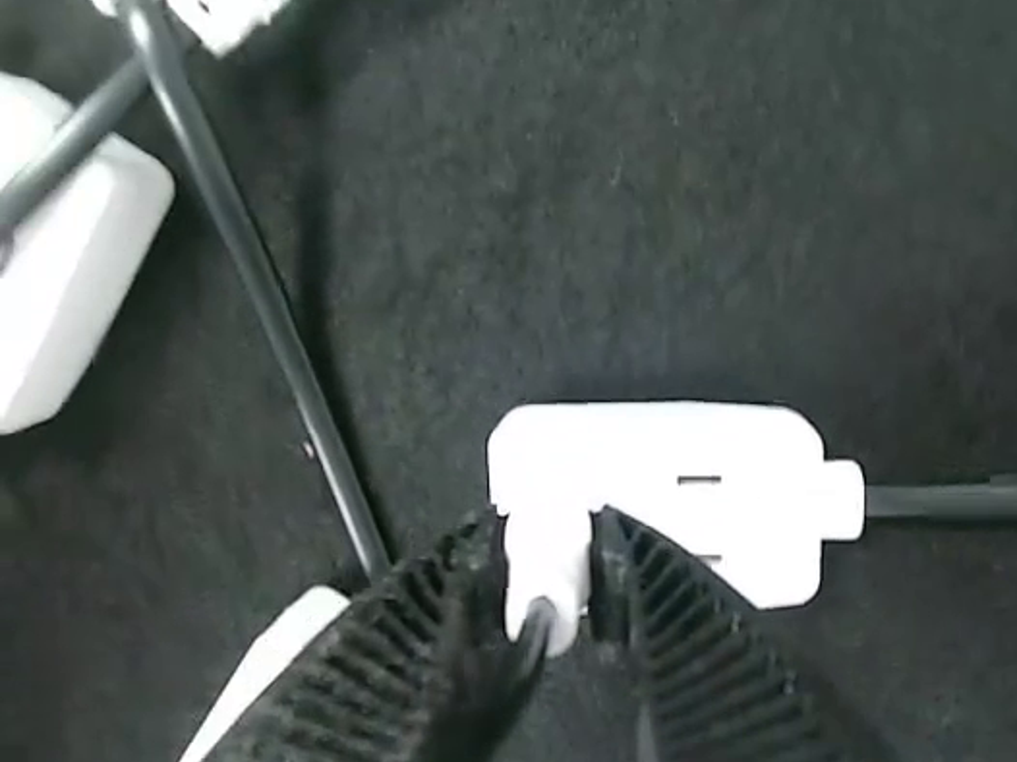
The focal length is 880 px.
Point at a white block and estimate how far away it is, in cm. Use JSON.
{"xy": [679, 494], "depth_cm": 13.1}
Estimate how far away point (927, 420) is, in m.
0.14
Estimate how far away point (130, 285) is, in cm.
13.9
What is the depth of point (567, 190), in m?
0.13
